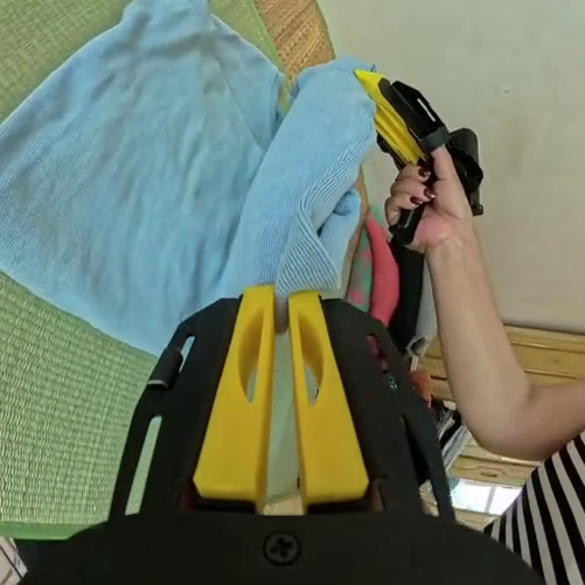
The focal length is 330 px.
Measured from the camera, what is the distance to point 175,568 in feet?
0.136

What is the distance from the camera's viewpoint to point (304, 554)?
0.149 feet

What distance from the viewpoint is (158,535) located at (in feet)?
0.152

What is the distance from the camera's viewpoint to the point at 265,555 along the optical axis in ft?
0.149

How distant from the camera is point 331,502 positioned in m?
0.061

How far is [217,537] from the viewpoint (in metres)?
0.047

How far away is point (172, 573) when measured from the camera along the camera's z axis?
0.041m

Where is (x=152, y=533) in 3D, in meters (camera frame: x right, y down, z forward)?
(-0.025, 0.043, 0.046)

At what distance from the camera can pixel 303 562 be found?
4.4cm

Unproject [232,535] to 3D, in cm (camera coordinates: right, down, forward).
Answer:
(-1.0, 4.3, 4.8)

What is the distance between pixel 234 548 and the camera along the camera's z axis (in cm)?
4.6
